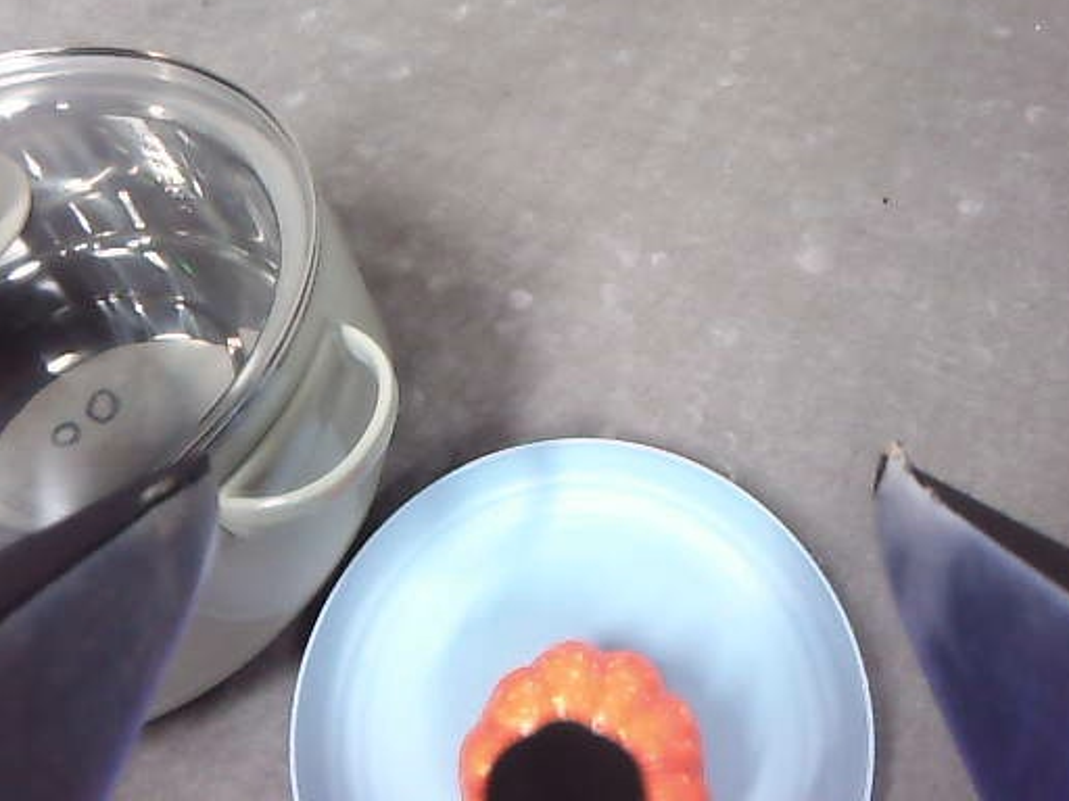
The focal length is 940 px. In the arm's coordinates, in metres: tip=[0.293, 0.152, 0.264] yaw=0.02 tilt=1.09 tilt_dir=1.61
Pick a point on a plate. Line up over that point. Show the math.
Plate: pixel (575, 574)
Where the gripper would land: below the image
Offset right in the image ≈ 0.004 m
Offset up in the image ≈ 0.096 m
Image right, in the arm's axes = (cos(yaw), sin(yaw)) = (cos(0.02), sin(0.02)) = (1.000, 0.020)
Image up, in the arm's axes = (-sin(yaw), cos(yaw)) = (-0.020, 1.000)
Move = offset right × image right + offset up × image up = 0.004 × (1.000, 0.020) + 0.096 × (-0.020, 1.000) = (0.002, 0.096) m
Goal = tip + move = (0.293, 0.152) + (0.002, 0.096) = (0.295, 0.248) m
Length of the move = √(0.002² + 0.096²) = 0.096 m
Lined up to begin with (within 0.02 m)? 0.096 ≥ 0.02, so no
